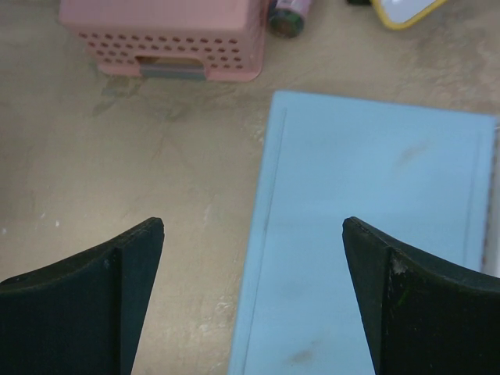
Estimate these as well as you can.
[request] By how much should the gripper move forward to bring its tips level with the pink basket near (201, 39)? Roughly is fine.
[reply] Still 23 centimetres.
[request] how far left or right do the fingers have to go to be in line with the pink basket near (201, 39)
Roughly is fine.
[reply] 5 centimetres to the left, roughly.
